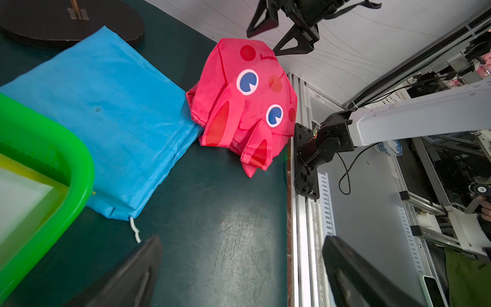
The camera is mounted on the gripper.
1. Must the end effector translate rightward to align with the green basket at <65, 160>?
No.
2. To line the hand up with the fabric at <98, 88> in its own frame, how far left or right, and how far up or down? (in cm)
The gripper should go 22.7 centimeters to the left and 4.7 centimeters up.
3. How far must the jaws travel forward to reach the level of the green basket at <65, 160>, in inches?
It's 3.5 inches.
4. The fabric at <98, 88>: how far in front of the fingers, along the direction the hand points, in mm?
217 millimeters ahead.
